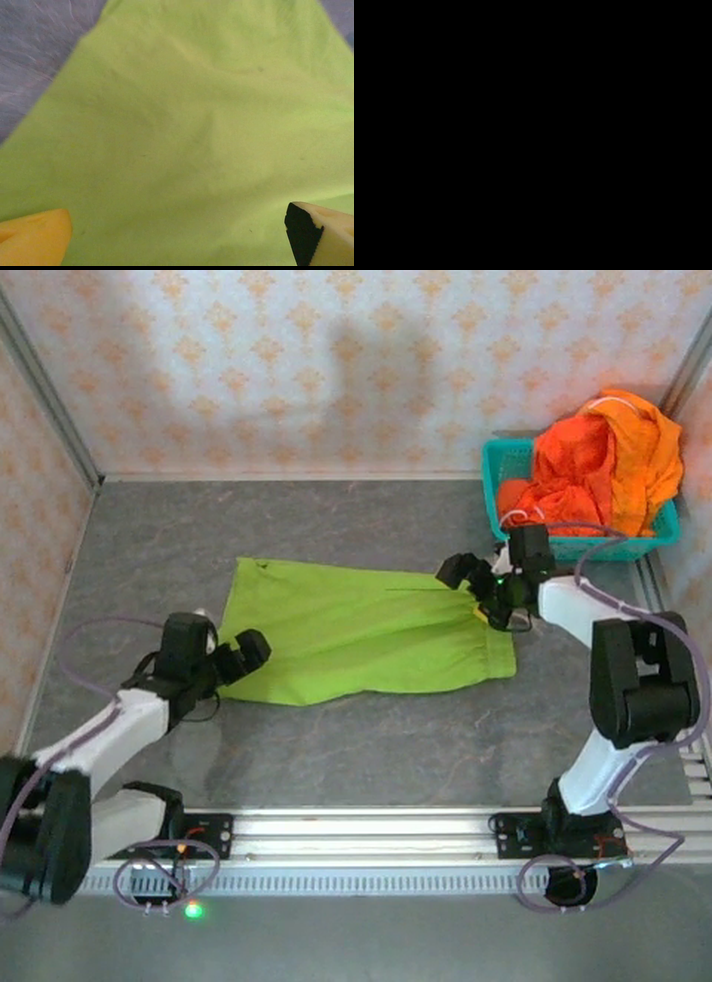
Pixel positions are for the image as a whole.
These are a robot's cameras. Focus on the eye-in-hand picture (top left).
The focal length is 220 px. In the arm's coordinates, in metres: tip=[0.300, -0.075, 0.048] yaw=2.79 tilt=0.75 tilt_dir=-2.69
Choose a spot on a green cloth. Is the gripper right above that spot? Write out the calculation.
Green cloth: at (188, 122)
Spot straight below the gripper: (138, 195)
Gap right in the picture ≈ 0.037 m
Gap up in the picture ≈ 0.045 m
Picture right, in the arm's axes = (cos(yaw), sin(yaw)) = (cos(2.79), sin(2.79)) = (-0.939, 0.344)
Picture up, in the arm's axes = (-sin(yaw), cos(yaw)) = (-0.344, -0.939)
Move = gap right × picture right + gap up × picture up = 0.037 × (-0.939, 0.344) + 0.045 × (-0.344, -0.939) = (-0.050, -0.030) m
Target = tip + move = (0.300, -0.075) + (-0.050, -0.030) = (0.250, -0.105) m
Distance to move = √((-0.050)² + (-0.030)²) = 0.058 m
Lined up (within 0.02 m)? 0.058 ≥ 0.02, so no
